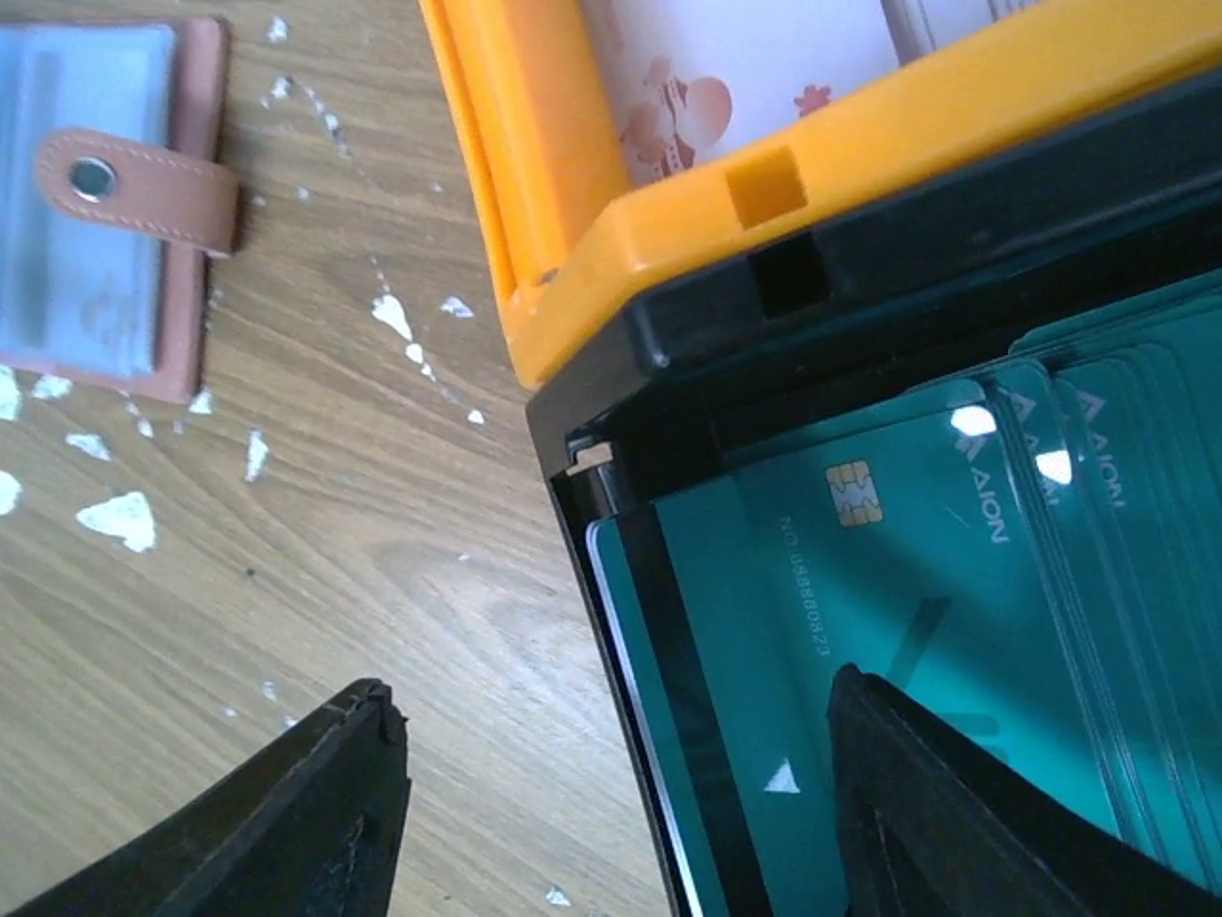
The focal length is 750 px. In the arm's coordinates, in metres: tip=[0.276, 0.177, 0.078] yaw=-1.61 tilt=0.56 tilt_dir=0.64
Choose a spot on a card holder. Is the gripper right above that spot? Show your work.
Card holder: pixel (117, 199)
Going straight down, the gripper lands at: (694, 643)
Offset right in the picture ≈ -0.142 m
Offset up in the picture ≈ 0.096 m
Picture right, in the arm's axes = (cos(yaw), sin(yaw)) = (cos(-1.61), sin(-1.61)) = (-0.039, -0.999)
Picture up, in the arm's axes = (-sin(yaw), cos(yaw)) = (0.999, -0.039)
Move = offset right · picture right + offset up · picture up = -0.142 · (-0.039, -0.999) + 0.096 · (0.999, -0.039) = (0.101, 0.138) m
New position = tip + move = (0.276, 0.177) + (0.101, 0.138) = (0.377, 0.315) m
Distance to move = √(0.101² + 0.138²) = 0.171 m
Lined up (within 0.02 m)? 0.171 ≥ 0.02, so no
